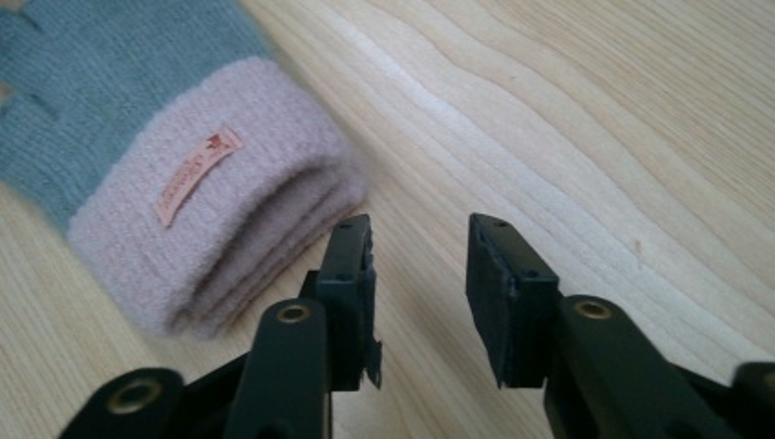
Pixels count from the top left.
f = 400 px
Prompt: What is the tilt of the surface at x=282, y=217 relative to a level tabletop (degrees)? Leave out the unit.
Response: 56

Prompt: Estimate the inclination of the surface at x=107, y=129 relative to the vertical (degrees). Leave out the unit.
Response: 84

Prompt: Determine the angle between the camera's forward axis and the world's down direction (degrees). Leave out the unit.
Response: 16

